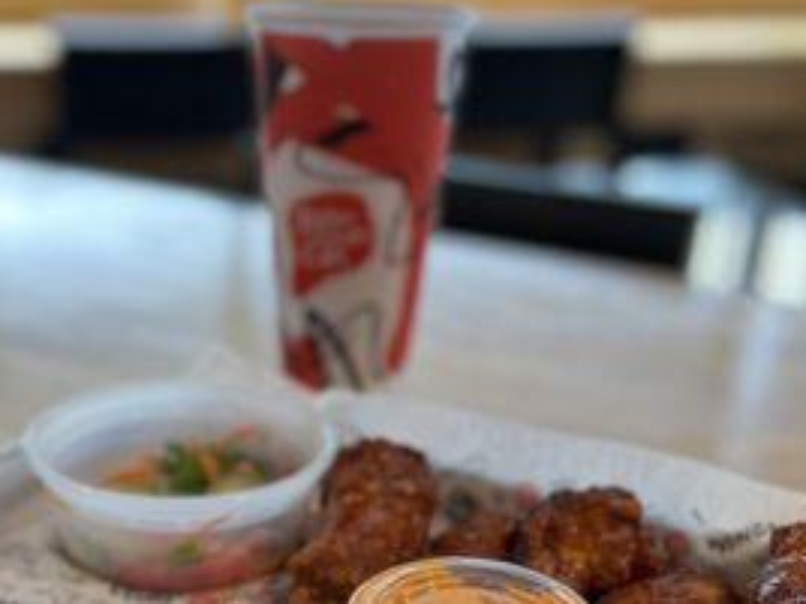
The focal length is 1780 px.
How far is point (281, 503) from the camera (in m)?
0.616
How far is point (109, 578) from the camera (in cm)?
62.0
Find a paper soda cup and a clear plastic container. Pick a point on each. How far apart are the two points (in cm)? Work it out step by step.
Paper soda cup: at (353, 172), depth ≈ 69.5 cm
Clear plastic container: at (178, 518), depth ≈ 60.1 cm
Difference across the image ≈ 15.1 cm
Depth difference = 69.5 − 60.1 = 9.4 cm
Distance = √(difference across the image² + depth difference²) = √(15.1² + 9.4²) = 17.8 cm
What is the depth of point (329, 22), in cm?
66.9
